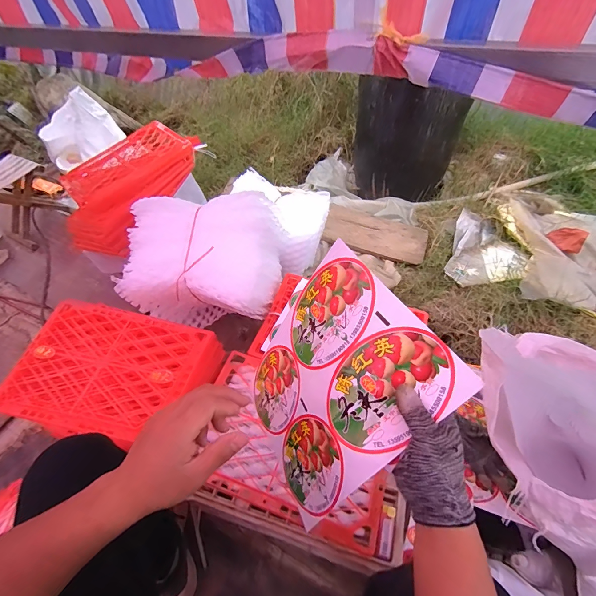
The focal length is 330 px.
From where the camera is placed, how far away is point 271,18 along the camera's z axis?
78.7 cm

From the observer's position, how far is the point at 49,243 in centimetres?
158.1

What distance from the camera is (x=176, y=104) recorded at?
2.301 m

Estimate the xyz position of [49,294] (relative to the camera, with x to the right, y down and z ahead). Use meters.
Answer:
(-1.066, -0.014, 1.432)

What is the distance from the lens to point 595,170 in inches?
59.80

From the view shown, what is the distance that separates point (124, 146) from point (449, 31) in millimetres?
1043

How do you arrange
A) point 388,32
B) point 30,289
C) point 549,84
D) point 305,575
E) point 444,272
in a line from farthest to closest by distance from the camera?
point 30,289
point 444,272
point 305,575
point 388,32
point 549,84

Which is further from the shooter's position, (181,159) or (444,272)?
(444,272)

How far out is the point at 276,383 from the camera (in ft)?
1.717

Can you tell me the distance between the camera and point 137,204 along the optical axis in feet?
2.980

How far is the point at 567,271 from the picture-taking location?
1.218m

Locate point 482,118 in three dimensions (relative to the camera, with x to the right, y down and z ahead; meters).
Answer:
(0.976, -0.950, 1.766)

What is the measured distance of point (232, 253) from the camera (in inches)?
33.32

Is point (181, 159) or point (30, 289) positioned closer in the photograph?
point (181, 159)

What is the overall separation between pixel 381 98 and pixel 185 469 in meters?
1.520

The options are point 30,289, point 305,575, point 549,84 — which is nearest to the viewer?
point 549,84

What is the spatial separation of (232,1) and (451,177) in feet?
4.231

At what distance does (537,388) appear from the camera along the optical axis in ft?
2.412

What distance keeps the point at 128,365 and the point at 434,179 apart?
4.882ft

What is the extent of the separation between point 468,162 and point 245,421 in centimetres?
167.5

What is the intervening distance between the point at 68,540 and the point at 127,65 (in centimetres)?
121.6

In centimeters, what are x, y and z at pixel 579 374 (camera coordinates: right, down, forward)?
(57.6, 15.7, 68.2)

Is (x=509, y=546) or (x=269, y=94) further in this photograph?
(x=269, y=94)
